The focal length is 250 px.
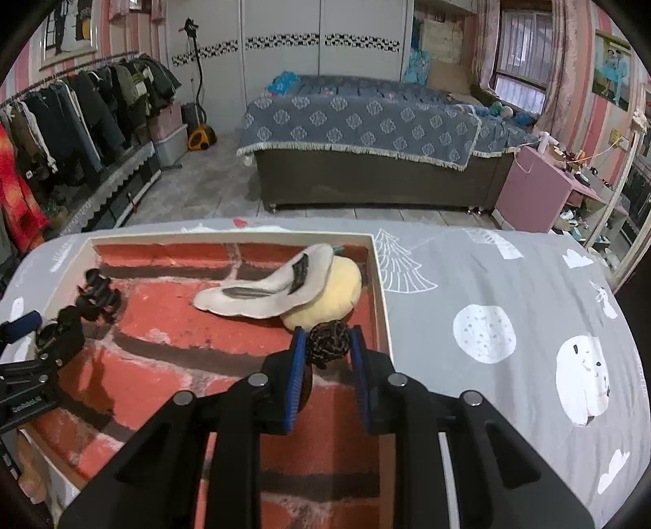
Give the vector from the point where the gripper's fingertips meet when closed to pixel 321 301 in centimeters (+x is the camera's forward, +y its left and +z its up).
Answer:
(2.1, 0.4, 1.6)

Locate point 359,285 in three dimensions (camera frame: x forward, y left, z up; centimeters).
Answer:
(16.1, -2.1, -1.2)

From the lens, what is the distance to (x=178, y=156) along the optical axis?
2.235 metres

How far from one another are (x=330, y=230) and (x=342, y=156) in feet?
3.761

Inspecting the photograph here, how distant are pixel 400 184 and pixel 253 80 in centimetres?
242.9

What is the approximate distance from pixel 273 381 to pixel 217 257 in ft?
0.564

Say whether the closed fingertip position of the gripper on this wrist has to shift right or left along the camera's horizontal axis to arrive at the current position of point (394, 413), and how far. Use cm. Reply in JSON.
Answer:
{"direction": "right", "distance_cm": 2.0}

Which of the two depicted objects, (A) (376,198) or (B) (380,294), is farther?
(A) (376,198)

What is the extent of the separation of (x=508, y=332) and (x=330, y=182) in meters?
1.344

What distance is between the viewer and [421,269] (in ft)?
0.711

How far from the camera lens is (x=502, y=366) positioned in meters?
0.145

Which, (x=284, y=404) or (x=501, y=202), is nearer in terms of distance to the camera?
(x=284, y=404)

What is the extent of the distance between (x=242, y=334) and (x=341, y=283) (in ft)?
0.272

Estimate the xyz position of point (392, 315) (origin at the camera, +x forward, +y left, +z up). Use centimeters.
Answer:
(18.5, -5.1, -3.7)

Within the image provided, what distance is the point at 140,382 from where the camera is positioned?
0.137 metres

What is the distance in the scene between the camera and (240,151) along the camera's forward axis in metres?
1.130

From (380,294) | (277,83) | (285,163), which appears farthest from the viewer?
(277,83)

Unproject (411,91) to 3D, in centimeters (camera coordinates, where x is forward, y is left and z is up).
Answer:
(225.0, -98.5, 202.3)

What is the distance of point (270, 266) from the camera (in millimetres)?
217

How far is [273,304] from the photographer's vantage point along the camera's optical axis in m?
0.163

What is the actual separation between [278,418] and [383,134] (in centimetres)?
135.8

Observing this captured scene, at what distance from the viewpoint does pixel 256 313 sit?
0.540 feet

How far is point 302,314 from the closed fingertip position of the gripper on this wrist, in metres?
0.029

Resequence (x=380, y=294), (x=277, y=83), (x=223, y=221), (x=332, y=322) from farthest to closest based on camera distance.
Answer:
(x=277, y=83)
(x=223, y=221)
(x=380, y=294)
(x=332, y=322)

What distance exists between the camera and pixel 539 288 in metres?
0.193

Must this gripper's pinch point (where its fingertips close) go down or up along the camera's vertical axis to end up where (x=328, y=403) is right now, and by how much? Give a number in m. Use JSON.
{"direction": "down", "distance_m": 0.048}

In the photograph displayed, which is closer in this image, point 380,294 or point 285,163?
point 380,294
